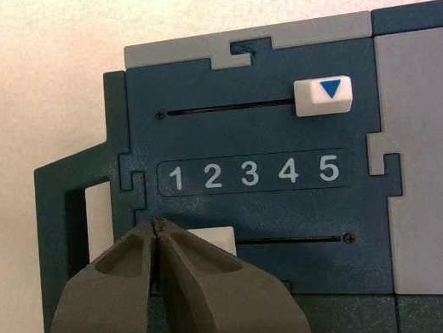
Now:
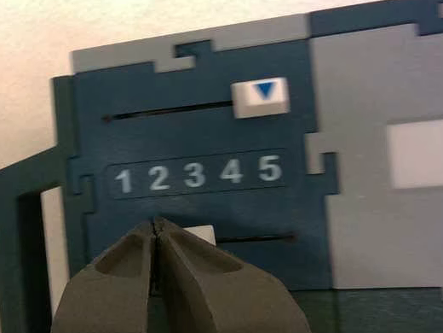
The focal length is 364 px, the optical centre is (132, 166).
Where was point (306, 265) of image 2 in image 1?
[366, 269]
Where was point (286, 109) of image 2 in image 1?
[348, 108]
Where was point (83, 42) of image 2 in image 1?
[122, 40]
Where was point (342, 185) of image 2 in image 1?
[405, 187]
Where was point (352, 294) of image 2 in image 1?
[415, 299]
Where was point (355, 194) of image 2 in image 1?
[420, 196]
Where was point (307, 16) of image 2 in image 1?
[369, 14]
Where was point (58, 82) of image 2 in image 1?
[109, 77]
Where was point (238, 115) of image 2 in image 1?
[298, 114]
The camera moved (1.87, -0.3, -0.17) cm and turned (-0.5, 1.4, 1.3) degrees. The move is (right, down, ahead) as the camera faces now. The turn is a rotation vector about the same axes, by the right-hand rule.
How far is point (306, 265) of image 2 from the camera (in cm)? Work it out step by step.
In image 1: (366, 269)
Lens distortion: small
Corrected for the turn = (366, 269) rotated by (0.5, -1.4, -1.3) degrees = (355, 259)
Disparity in x = 355 - 306 = 49 px
Pixels from centre = 355 - 132 = 223 px
Depth = (focal length * move right - pixels from centre * move ahead) / disparity = (364 * 1.87 - 223 * (-0.17)) / 49 = (680.68 - (-37.91)) / 49 = 718.59 / 49 = 14.7 cm
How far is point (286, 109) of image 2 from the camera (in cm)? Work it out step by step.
In image 1: (348, 108)
Lens distortion: small
Corrected for the turn = (348, 108) rotated by (0.5, -1.4, -1.3) degrees = (335, 101)
Disparity in x = 335 - 286 = 49 px
Pixels from centre = 335 - 132 = 203 px
Depth = (focal length * move right - pixels from centre * move ahead) / disparity = (364 * 1.87 - 203 * (-0.17)) / 49 = (680.68 - (-34.51)) / 49 = 715.19 / 49 = 14.6 cm
